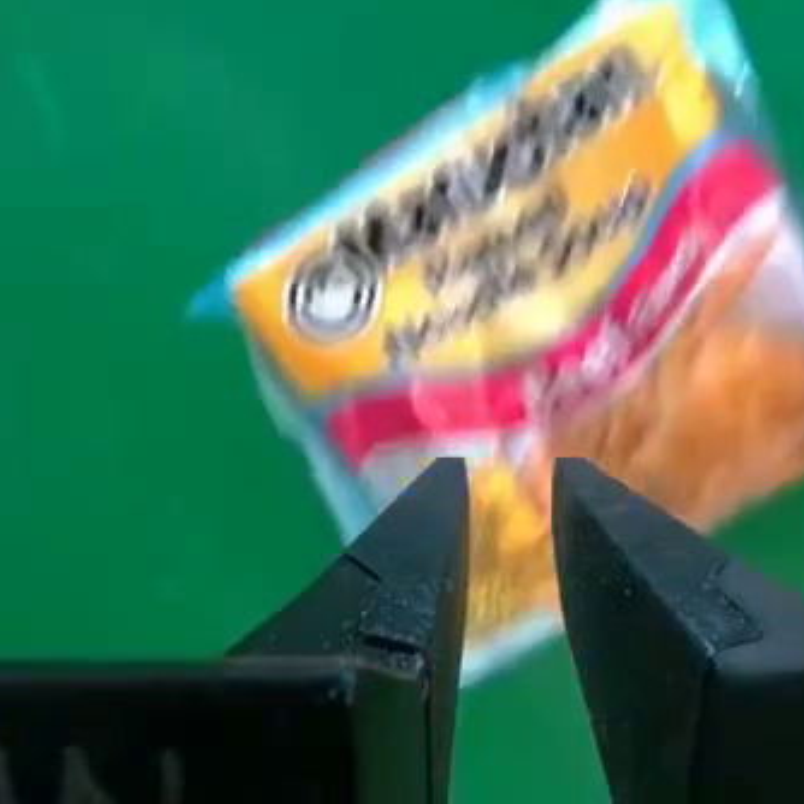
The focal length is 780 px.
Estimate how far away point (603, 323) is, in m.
0.171
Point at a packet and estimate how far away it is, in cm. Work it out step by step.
Position in the image: (576, 275)
Endpoints: (438, 116), (714, 525)
Size in pixels = √((714 - 438)² + (525 - 116)²) = 493 px
Real size ≈ 11.1 cm
Depth = focal length · real size / size in pixels = 780 · 11.1 / 493 = 17.6 cm
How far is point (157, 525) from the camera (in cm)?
23.3
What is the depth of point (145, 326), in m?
0.233
